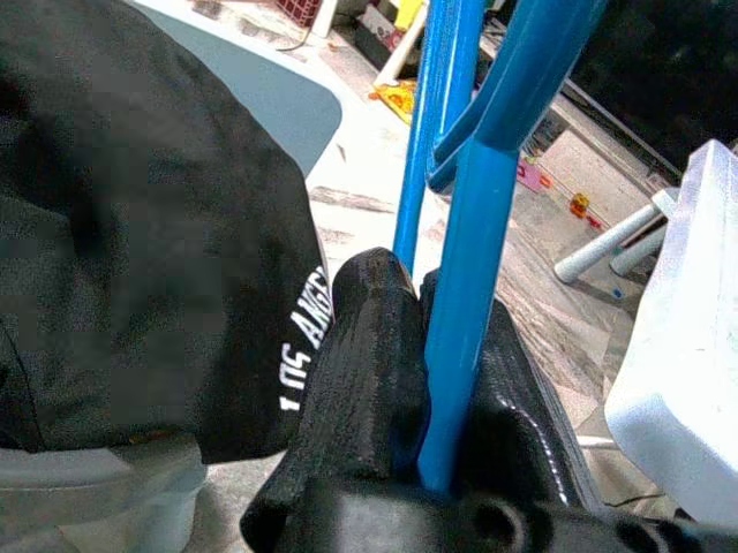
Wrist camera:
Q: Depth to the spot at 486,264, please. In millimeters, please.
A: 61 mm.
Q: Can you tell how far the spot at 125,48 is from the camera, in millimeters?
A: 269 mm.
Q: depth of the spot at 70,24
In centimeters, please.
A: 25.4 cm.
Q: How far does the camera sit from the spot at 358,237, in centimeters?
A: 129.2 cm.
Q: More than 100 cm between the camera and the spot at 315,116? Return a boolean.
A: False
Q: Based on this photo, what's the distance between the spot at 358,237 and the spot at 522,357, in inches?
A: 48.5 in.
